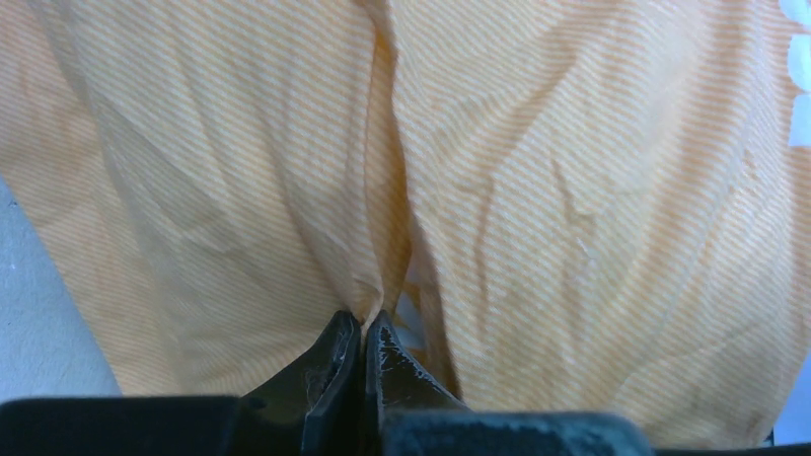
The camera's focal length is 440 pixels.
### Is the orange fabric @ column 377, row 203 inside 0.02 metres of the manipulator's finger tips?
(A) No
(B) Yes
A

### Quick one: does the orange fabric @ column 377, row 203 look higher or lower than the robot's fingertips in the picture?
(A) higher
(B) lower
A

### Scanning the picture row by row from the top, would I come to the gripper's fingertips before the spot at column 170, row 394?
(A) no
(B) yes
B

